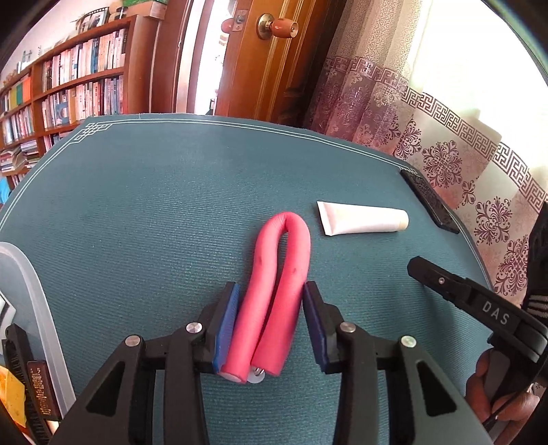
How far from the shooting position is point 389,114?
1.351ft

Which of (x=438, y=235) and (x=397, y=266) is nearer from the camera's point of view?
(x=397, y=266)

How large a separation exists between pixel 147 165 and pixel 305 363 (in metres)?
0.236

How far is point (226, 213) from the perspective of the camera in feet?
0.567

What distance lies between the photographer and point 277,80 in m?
0.496

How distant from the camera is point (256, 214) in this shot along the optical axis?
7.09 inches

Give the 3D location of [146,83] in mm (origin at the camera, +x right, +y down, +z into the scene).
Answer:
(-620, -759, 719)

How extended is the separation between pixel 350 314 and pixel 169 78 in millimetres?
1200

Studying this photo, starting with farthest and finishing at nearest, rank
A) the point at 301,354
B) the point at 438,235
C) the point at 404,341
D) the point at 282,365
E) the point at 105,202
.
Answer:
1. the point at 438,235
2. the point at 105,202
3. the point at 301,354
4. the point at 282,365
5. the point at 404,341

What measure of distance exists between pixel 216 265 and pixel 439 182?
586 mm

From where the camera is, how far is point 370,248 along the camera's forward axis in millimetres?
183

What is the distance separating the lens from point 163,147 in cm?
22.7

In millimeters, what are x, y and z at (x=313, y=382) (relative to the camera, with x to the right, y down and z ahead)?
(25, 86, 98)

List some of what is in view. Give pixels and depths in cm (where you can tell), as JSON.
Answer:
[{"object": "white tube", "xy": [362, 219], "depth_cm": 18.0}, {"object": "clear plastic container", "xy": [38, 308]}, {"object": "teal table mat", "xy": [137, 205], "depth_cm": 15.6}, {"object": "bent pink foam roller", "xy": [289, 291], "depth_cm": 11.2}]

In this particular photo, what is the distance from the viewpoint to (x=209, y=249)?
145 mm

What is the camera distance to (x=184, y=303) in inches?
4.50

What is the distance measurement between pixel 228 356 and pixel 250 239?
0.092m

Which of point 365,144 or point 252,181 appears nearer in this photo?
point 252,181
